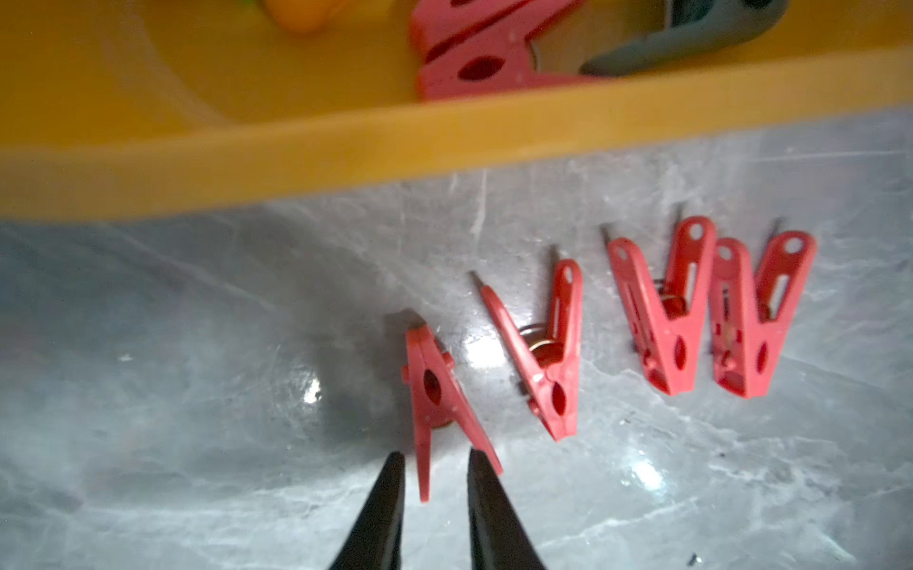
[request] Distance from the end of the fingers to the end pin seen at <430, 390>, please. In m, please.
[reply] 0.021
